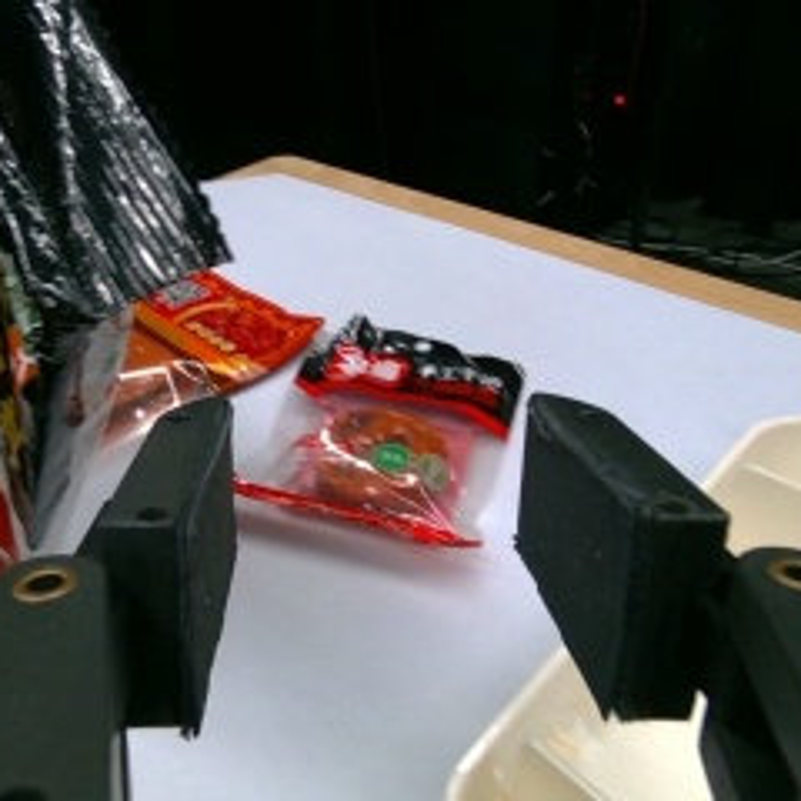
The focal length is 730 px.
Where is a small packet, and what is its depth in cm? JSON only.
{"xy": [395, 418], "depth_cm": 34.9}
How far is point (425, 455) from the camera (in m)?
0.328
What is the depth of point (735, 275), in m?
1.774
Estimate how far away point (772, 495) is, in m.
0.243
